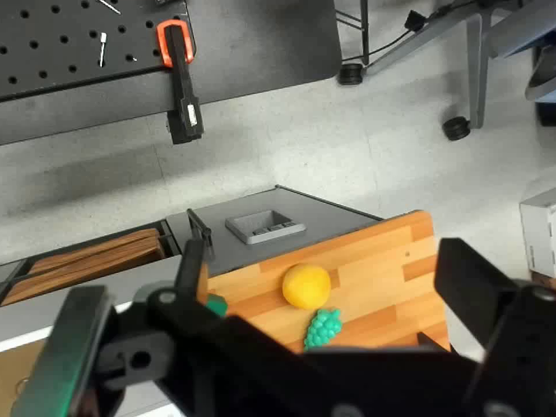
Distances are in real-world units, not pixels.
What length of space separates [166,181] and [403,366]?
1083 millimetres

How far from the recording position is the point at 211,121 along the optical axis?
1.137 m

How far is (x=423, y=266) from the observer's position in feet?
2.313

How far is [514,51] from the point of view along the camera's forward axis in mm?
777

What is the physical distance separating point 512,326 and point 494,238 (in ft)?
5.175

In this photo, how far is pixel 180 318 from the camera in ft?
0.342

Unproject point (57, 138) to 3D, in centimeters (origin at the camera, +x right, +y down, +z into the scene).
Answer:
(-54.6, -17.5, 101.8)

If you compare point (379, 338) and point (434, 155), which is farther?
point (434, 155)

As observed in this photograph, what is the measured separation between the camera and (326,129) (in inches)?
49.29

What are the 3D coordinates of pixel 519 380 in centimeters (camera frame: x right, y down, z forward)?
(4.5, 3.2, 8.4)

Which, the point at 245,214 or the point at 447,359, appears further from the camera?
the point at 245,214

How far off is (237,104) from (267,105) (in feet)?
0.283

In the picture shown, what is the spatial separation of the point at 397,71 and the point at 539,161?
63.6cm

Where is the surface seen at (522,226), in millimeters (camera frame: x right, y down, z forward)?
(850, 62, 1550)

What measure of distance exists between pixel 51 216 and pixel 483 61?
3.972ft

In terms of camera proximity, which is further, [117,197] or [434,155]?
[434,155]

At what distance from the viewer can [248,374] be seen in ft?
0.268

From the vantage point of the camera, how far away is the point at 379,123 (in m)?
1.304

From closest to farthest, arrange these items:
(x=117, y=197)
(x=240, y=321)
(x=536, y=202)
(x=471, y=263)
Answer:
(x=240, y=321), (x=471, y=263), (x=117, y=197), (x=536, y=202)

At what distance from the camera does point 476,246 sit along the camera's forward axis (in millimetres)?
1502

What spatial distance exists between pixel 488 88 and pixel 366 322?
105.5 centimetres

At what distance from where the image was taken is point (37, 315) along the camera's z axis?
2.004ft

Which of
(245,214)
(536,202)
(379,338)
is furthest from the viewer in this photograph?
(536,202)
